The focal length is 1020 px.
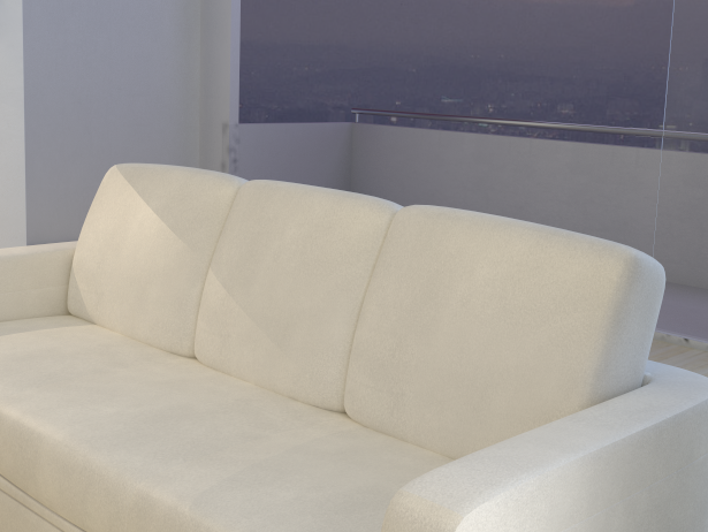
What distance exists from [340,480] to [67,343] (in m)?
1.16

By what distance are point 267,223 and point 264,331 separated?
0.92 feet

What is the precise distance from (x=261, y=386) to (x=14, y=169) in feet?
6.55

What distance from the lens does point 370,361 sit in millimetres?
2254

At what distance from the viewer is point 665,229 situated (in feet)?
15.0

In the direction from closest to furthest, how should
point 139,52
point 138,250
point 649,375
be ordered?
point 649,375
point 138,250
point 139,52

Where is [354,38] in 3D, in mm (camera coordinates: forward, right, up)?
(9819, 0, 2199)

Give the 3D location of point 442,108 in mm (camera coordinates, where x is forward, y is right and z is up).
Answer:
(9862, 861, 1526)

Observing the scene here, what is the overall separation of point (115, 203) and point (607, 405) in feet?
5.76

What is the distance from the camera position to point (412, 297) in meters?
2.20

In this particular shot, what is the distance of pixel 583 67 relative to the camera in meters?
9.66

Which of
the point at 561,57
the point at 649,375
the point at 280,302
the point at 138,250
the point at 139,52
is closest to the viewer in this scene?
the point at 649,375

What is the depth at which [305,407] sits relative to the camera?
7.82 ft

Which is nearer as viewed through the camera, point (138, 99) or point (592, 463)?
point (592, 463)

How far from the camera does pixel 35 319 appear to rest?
3.09 metres

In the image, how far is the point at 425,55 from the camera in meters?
9.78

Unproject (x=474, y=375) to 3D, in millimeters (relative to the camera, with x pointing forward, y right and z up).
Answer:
(2046, 242, -220)

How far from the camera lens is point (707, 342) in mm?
4457

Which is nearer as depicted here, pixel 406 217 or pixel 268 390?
pixel 406 217

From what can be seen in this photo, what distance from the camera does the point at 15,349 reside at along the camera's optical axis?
2.72m

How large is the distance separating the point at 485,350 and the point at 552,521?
1.73 ft

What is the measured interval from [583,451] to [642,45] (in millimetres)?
8635

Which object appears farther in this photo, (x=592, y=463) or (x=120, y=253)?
(x=120, y=253)
